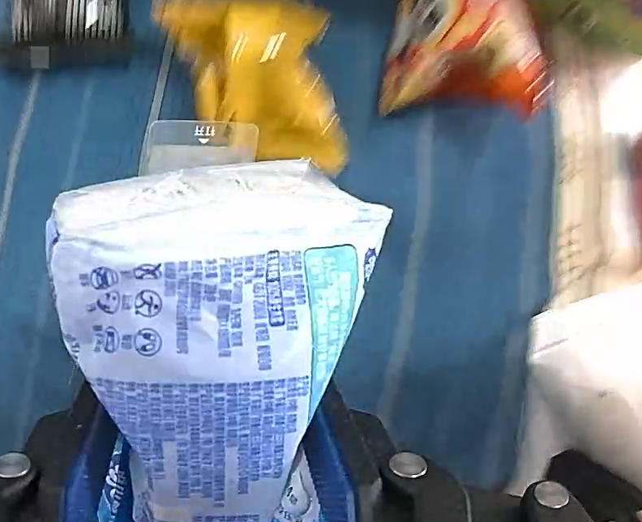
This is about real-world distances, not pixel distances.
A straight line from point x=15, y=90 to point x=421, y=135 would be 229 mm long.
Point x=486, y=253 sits 267 mm from the camera.
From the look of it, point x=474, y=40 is 233 mm from the camera.
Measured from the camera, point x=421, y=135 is 264 mm away.
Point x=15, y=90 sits 227 mm from the camera.
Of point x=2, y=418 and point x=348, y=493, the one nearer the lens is point x=348, y=493.
